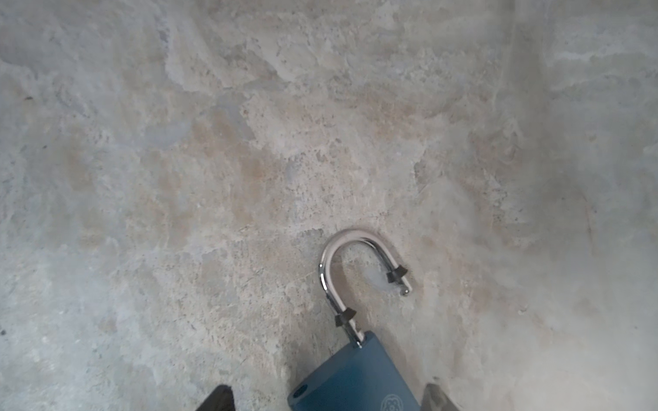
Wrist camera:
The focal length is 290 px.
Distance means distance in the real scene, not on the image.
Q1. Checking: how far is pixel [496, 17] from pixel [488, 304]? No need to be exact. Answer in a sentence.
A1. distance from pixel [496, 17] to pixel [488, 304] is roughly 15 centimeters

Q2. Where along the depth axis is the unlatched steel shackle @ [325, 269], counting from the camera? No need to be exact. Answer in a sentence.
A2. The scene depth at the unlatched steel shackle @ [325, 269] is 13 centimeters.

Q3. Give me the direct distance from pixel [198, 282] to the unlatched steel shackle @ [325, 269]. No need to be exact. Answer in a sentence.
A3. The estimated distance from the unlatched steel shackle @ [325, 269] to pixel [198, 282] is 6 centimeters.

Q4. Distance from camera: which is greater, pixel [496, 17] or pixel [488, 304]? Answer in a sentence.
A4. Of pixel [496, 17] and pixel [488, 304], the one with the larger depth is pixel [496, 17].

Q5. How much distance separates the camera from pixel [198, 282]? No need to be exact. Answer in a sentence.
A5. The camera is separated from pixel [198, 282] by 12 centimeters.

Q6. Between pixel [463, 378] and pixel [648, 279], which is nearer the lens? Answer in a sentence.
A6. Between pixel [648, 279] and pixel [463, 378], the one closer to the camera is pixel [463, 378].

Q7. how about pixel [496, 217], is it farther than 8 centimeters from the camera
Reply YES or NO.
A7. YES

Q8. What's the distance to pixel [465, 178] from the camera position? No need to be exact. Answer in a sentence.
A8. The distance from the camera to pixel [465, 178] comes out to 16 centimeters.

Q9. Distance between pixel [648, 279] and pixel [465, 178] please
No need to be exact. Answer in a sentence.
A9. Pixel [648, 279] and pixel [465, 178] sit about 12 centimeters from each other.

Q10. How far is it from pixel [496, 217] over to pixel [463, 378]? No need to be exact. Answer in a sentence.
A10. The real-world distance between pixel [496, 217] and pixel [463, 378] is approximately 8 centimeters.

